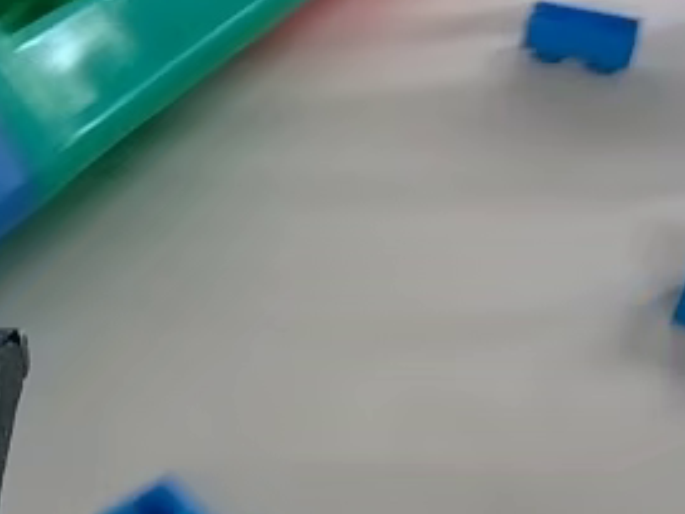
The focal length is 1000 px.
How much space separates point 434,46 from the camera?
31.0cm

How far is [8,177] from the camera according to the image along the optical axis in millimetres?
180

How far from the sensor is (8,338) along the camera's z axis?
9.7 cm

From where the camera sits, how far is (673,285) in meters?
0.223

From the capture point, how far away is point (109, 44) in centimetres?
21.2

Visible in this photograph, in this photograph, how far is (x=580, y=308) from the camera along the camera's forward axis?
0.704 ft

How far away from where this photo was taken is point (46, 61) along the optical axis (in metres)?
0.197

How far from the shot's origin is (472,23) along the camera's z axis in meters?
0.324
